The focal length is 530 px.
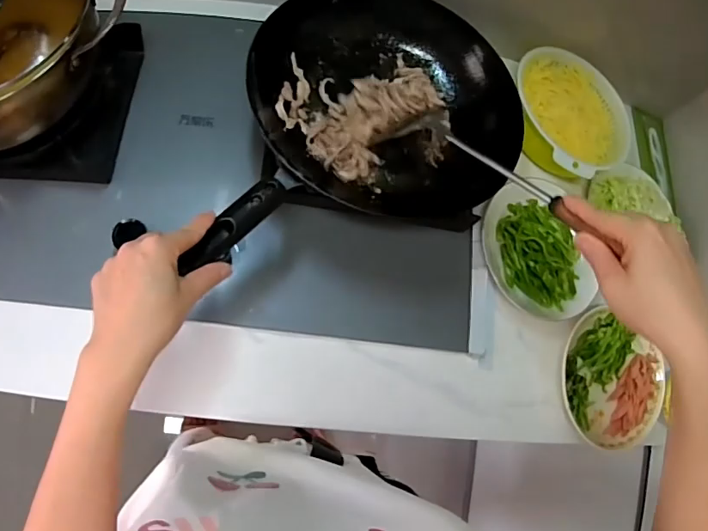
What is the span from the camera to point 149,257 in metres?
0.38

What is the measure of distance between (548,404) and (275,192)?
1.530ft

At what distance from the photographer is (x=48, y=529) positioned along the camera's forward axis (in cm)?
30.5

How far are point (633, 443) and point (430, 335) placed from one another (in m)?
0.37

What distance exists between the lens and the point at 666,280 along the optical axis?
32.0 centimetres

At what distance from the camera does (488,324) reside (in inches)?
26.79

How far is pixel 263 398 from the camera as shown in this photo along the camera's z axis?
602 mm

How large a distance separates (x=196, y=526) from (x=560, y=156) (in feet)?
2.10

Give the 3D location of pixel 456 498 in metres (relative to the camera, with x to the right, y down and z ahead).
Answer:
(0.313, 0.672, 1.431)

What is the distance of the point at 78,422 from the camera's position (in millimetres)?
332

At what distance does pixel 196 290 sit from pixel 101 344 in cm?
9.3

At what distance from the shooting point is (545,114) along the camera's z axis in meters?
0.74

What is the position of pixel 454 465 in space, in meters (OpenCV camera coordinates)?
(0.342, 0.647, 1.640)

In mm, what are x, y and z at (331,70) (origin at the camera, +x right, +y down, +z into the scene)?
(-24, -247, 639)

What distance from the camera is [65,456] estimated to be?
1.068ft

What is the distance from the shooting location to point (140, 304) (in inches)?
14.27
